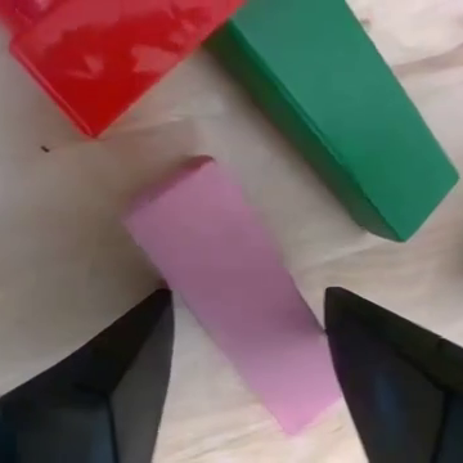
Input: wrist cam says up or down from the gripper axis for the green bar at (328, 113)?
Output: up
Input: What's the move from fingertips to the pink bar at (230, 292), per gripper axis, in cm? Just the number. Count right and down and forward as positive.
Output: (-0.4, -1.0, -1.1)
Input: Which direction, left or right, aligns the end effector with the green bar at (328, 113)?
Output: right
